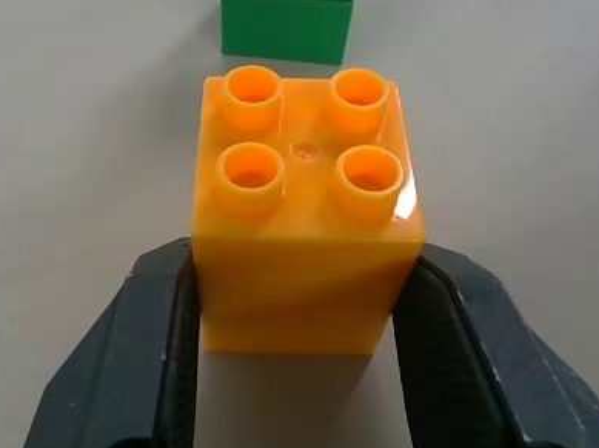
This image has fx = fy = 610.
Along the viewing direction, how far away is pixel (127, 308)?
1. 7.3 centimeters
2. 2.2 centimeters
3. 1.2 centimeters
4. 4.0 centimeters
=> 1.
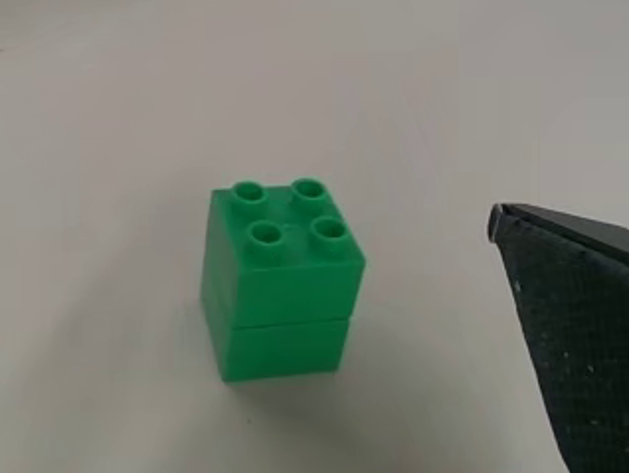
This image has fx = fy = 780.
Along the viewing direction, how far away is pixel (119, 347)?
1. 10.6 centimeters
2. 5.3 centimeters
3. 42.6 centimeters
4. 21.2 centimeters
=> 4.
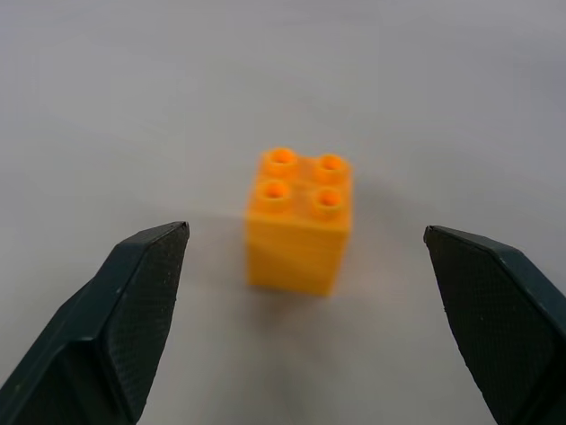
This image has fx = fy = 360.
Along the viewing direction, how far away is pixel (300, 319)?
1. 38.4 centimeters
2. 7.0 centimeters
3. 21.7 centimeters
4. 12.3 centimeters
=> 4.
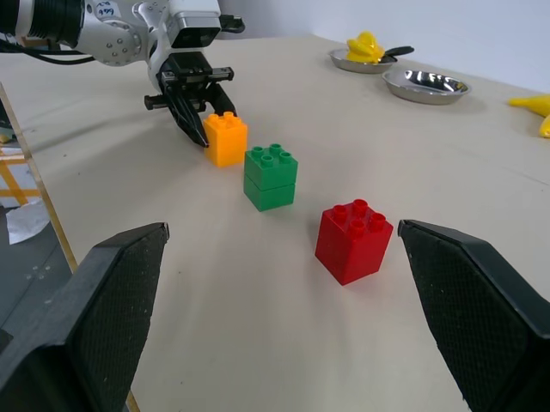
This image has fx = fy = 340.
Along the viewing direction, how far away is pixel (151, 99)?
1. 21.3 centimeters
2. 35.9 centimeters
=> 2.
